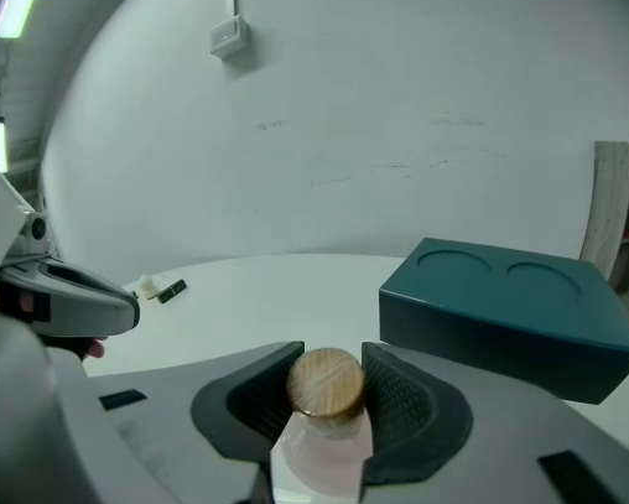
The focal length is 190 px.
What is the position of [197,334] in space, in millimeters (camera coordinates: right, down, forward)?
(-183, 127, 254)

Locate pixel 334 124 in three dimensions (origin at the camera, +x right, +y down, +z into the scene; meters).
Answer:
(0.039, -0.268, 0.348)

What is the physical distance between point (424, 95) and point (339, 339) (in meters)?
0.472

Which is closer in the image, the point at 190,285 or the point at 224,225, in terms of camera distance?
the point at 190,285

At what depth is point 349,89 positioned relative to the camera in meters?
0.313

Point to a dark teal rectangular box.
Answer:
(518, 308)

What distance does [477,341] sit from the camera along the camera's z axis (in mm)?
107

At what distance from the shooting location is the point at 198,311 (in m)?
0.311

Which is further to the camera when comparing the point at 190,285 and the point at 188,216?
the point at 188,216

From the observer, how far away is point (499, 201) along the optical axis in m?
0.308

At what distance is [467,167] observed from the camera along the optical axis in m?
0.308

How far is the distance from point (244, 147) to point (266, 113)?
3.79 inches

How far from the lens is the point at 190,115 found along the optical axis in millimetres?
404

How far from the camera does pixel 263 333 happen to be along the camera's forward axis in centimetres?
23.5

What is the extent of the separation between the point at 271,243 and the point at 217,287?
0.568ft

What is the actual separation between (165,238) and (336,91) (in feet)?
2.266

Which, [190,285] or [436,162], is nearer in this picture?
[436,162]

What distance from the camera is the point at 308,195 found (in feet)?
1.364
